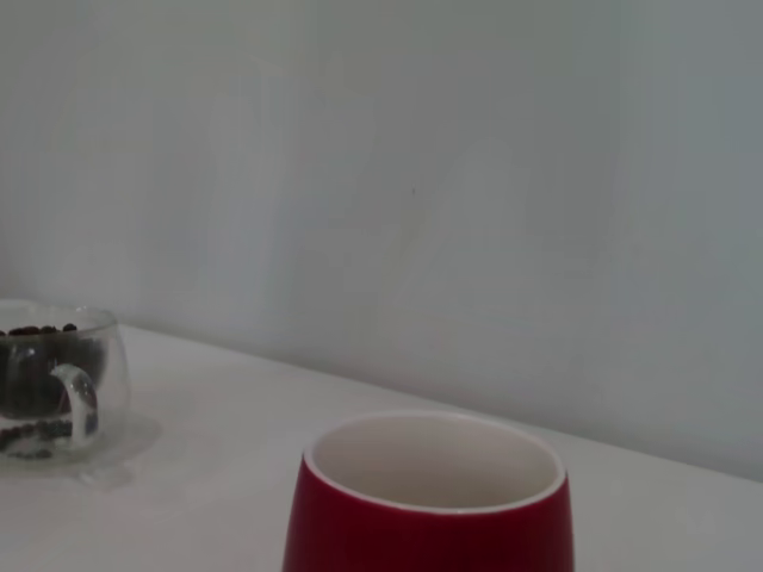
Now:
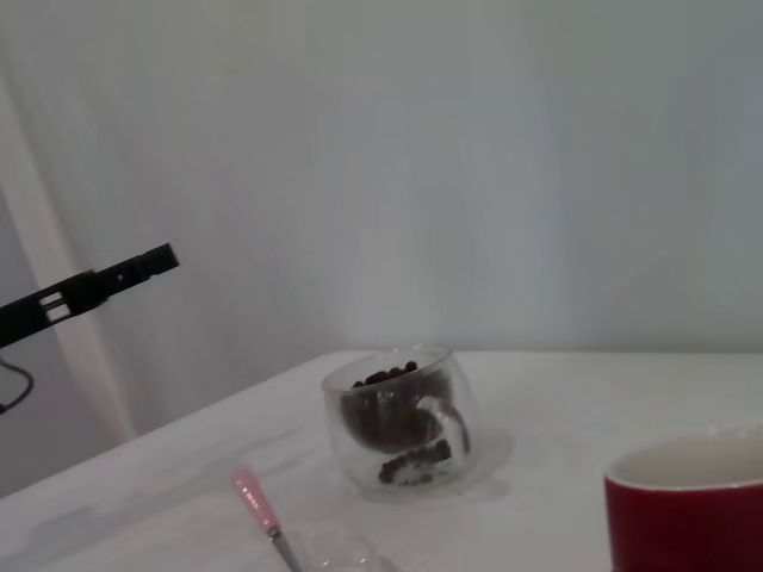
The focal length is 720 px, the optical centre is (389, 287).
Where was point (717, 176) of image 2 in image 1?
[426, 227]
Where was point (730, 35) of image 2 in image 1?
[469, 102]
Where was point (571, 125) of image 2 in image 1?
[317, 137]
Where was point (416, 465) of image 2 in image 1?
[41, 437]
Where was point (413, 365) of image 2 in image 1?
[72, 328]
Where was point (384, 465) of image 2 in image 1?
[4, 431]
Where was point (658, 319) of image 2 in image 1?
[346, 345]
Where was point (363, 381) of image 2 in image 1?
[5, 332]
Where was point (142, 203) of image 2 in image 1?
out of view
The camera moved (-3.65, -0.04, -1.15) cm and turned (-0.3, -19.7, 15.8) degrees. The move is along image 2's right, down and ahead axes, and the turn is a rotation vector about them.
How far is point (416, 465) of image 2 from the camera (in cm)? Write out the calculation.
Same point in image 1: (41, 437)
Lens distortion: small
With the camera's turn undone = (41, 437) rotated by (0.3, 19.7, -15.8) degrees = (357, 470)
Disparity in x = 357 - 416 = -59 px
Pixels from centre = 357 - 389 = -32 px
Depth = (focal length * move right - pixels from centre * move ahead) / disparity = (720 * (-3.65) - (-32) * (-1.15)) / (-59) = (-2628 - 36.8) / (-59) = -2664.8 / (-59) = 45.2 cm
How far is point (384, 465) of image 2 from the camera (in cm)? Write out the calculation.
Same point in image 1: (4, 431)
Lens distortion: small
With the camera's turn undone = (4, 431) rotated by (0.3, 19.7, -15.8) degrees = (326, 470)
Disparity in x = 326 - 384 = -58 px
Pixels from centre = 326 - 389 = -63 px
Depth = (focal length * move right - pixels from centre * move ahead) / disparity = (720 * (-3.65) - (-63) * (-1.15)) / (-58) = (-2628 - 72.45) / (-58) = -2700.45 / (-58) = 46.6 cm
